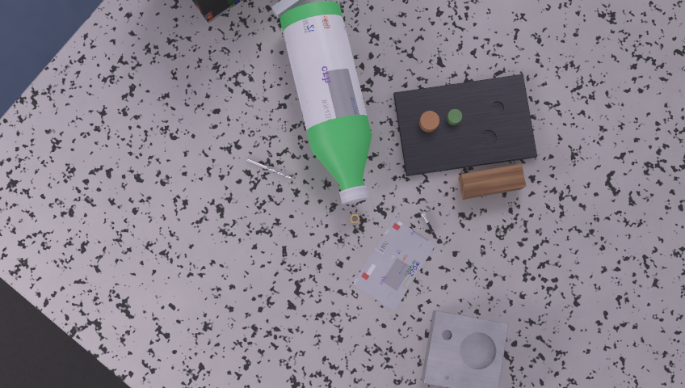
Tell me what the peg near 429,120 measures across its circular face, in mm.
21 millimetres
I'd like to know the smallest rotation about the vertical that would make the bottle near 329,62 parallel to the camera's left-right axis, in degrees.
76°
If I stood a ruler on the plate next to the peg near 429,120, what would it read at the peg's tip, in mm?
15 millimetres
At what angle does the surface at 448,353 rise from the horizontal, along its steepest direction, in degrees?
0°
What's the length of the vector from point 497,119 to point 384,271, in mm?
209 millimetres
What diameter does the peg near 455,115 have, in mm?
16 millimetres
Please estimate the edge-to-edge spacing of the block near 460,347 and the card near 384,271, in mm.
35 millimetres
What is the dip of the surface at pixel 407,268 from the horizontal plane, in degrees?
0°
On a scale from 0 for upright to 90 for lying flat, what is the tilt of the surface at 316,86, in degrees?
67°
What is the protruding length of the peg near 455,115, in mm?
13 millimetres
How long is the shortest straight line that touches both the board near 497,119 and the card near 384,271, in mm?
49 millimetres
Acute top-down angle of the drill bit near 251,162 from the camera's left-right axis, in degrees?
23°
